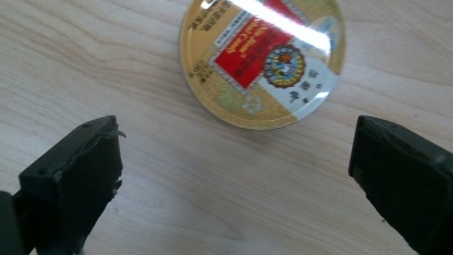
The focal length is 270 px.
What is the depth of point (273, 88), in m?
0.12
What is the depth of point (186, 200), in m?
0.15
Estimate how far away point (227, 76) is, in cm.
11.4
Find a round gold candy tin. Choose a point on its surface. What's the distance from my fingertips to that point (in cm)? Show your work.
Where the fingertips would meet: at (234, 134), depth ~ 11.2 cm
Round gold candy tin: at (263, 35), depth ~ 11.2 cm
Forward = object depth - fingertip depth = 11.2 - 11.2 = 0.0 cm
Right of the fingertips ~ 1.2 cm
Down from the fingertips ~ -4.0 cm
Straight-line distance = sqrt(forward**2 + right**2 + down**2) = sqrt(0.0**2 + 1.2**2 + (-4.0)**2) = 4.2 cm
